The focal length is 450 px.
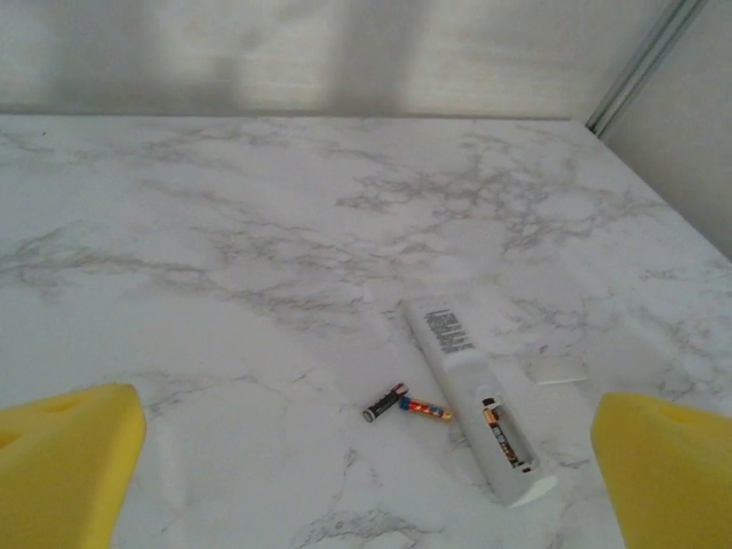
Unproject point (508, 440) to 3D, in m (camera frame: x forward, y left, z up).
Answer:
(0.340, -0.110, -0.128)

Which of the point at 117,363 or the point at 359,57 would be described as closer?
the point at 117,363

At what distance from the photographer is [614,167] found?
74.0 centimetres

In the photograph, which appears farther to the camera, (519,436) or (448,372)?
(448,372)

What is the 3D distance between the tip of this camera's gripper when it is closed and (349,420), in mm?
257

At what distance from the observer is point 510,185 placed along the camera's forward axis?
615mm

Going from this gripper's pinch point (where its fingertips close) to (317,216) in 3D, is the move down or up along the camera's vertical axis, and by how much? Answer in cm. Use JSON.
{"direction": "up", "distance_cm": 8.9}

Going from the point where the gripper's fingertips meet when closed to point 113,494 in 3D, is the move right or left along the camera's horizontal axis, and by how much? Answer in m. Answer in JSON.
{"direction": "left", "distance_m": 0.050}

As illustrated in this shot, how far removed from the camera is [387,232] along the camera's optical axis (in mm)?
486

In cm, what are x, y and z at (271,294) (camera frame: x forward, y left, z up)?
(39.5, 8.2, -1.9)

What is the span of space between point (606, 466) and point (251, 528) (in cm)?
25.1

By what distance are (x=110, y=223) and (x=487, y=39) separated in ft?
1.784

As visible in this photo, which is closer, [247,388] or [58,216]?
[247,388]

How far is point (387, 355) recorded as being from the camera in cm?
38.5

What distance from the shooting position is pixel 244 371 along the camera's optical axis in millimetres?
342

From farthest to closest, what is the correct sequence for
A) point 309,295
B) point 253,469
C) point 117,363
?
point 309,295 → point 117,363 → point 253,469

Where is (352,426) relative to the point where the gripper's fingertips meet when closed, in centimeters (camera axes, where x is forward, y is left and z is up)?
(24.2, 1.0, -8.6)

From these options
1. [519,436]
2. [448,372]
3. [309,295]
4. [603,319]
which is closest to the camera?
[519,436]

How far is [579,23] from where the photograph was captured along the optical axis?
0.668 meters

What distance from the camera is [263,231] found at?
0.440 meters

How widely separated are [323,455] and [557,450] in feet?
0.647

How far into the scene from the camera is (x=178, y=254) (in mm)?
396

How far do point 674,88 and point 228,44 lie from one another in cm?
71.9

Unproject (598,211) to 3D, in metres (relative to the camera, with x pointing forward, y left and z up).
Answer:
(0.634, -0.334, 0.088)

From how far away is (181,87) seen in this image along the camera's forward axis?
0.521 m

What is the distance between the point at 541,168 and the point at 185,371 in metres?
0.572

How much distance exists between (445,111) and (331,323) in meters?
0.460
